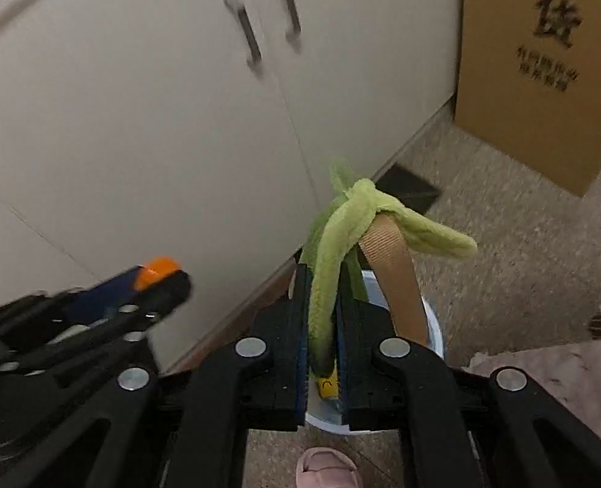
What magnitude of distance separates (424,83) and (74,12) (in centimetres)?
75.4

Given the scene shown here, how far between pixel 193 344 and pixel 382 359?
76.8cm

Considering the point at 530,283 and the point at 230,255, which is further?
the point at 530,283

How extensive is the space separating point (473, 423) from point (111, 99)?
41.5cm

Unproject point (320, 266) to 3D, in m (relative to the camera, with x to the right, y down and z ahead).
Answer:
(0.006, 0.007, 0.111)

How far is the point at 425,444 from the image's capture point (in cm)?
5.6

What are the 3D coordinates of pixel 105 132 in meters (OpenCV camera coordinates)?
(-0.220, -0.116, 0.367)

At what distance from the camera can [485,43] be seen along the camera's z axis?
690 mm

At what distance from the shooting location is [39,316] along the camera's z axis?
154 mm

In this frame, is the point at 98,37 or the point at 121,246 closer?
the point at 98,37

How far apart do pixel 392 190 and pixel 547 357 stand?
69.2 centimetres

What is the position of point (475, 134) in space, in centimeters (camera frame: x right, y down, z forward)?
(49.4, -29.7, 95.0)

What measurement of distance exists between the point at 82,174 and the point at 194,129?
157 millimetres

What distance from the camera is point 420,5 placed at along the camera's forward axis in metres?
0.592

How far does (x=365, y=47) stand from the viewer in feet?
1.883

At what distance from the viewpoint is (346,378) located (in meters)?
0.080

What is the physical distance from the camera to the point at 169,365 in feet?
2.512

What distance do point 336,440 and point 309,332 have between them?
0.709 metres

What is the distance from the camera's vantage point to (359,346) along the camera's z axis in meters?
0.088

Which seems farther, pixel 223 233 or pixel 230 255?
pixel 230 255

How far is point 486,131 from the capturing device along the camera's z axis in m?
0.902

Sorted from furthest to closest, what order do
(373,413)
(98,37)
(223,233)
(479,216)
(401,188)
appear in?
(401,188) → (479,216) → (223,233) → (98,37) → (373,413)

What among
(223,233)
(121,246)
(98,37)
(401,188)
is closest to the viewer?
(98,37)
